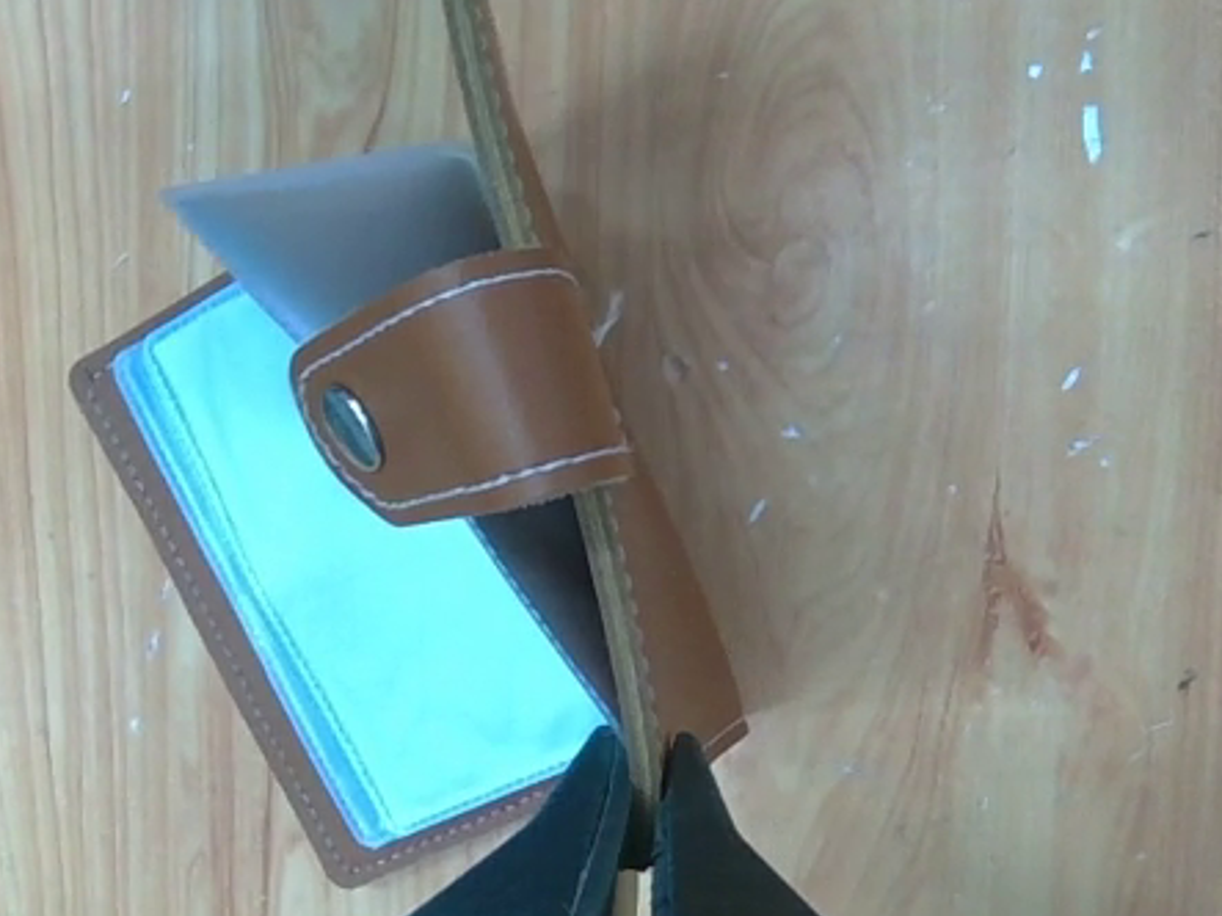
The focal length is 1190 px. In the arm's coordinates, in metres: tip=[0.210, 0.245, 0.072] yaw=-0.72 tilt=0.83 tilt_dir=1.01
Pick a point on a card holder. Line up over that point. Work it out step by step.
Card holder: at (351, 417)
Where the gripper would land: (712, 704)
Offset right in the picture ≈ -0.023 m
Offset up in the picture ≈ 0.040 m
Picture right, in the arm's axes = (cos(yaw), sin(yaw)) = (cos(-0.72), sin(-0.72)) = (0.752, -0.659)
Picture up, in the arm's axes = (-sin(yaw), cos(yaw)) = (0.659, 0.752)
Move = offset right · picture right + offset up · picture up = -0.023 · (0.752, -0.659) + 0.040 · (0.659, 0.752) = (0.009, 0.045) m
New position = tip + move = (0.210, 0.245) + (0.009, 0.045) = (0.219, 0.290) m
Distance to move = √(0.009² + 0.045²) = 0.046 m
Lined up already (within 0.02 m)? 0.046 ≥ 0.02, so no
